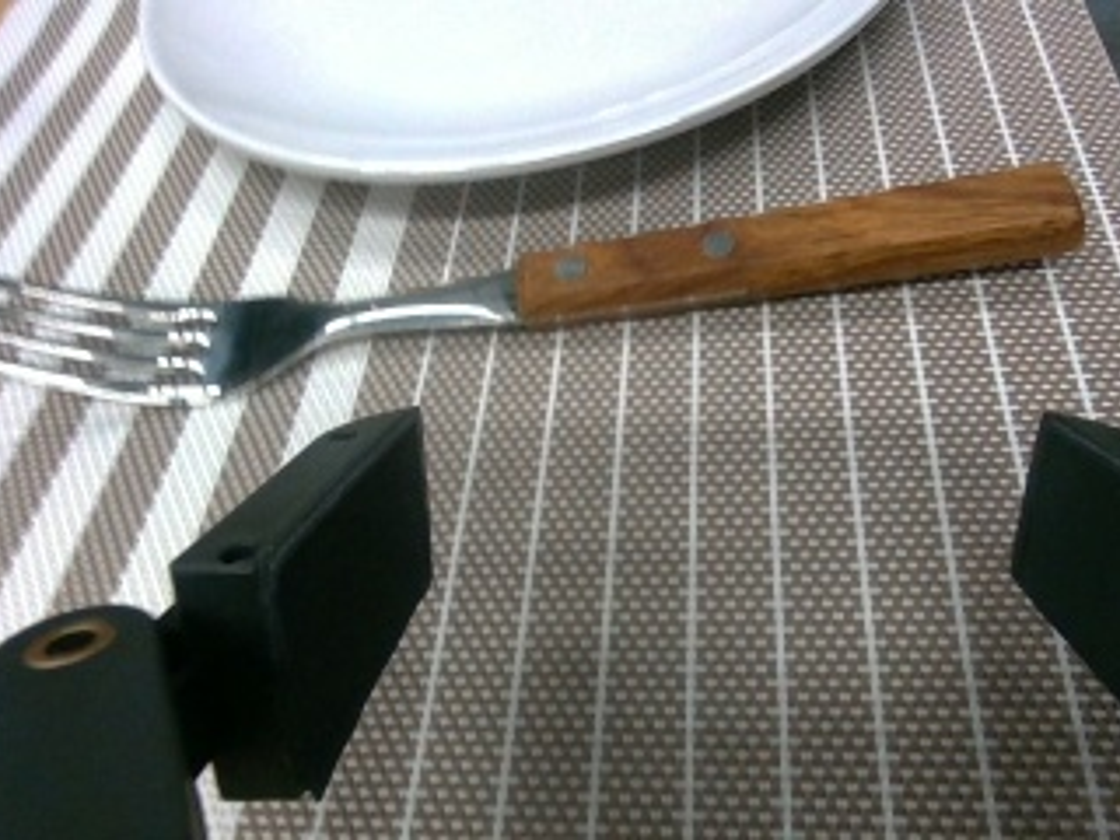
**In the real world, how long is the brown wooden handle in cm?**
~9.8cm

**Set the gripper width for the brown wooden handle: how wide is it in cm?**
~1.4cm

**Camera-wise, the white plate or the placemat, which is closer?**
The placemat

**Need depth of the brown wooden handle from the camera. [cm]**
~12.9cm

